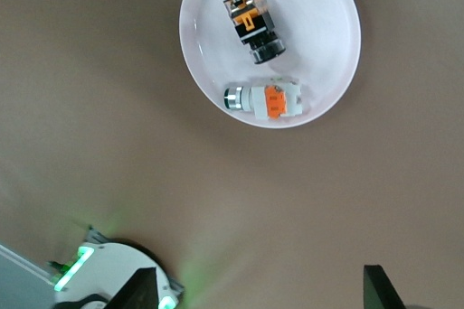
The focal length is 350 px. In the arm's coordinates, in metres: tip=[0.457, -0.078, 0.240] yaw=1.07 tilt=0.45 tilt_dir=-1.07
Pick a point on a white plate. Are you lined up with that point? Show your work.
White plate: pixel (312, 7)
Spot straight below the gripper: (326, 99)
Error right in the image ≈ -0.019 m
Error up in the image ≈ 0.090 m
Image right, in the arm's axes = (cos(yaw), sin(yaw)) = (cos(1.07), sin(1.07)) = (0.480, 0.877)
Image up, in the arm's axes = (-sin(yaw), cos(yaw)) = (-0.877, 0.480)
Move = error right * image right + error up * image up = -0.019 * (0.480, 0.877) + 0.090 * (-0.877, 0.480) = (-0.088, 0.027) m
Goal = tip + move = (0.457, -0.078) + (-0.088, 0.027) = (0.369, -0.051) m
Length of the move = sqrt((-0.088)^2 + 0.027^2) = 0.092 m
Lined up (within 0.02 m)? 0.092 >= 0.02, so no
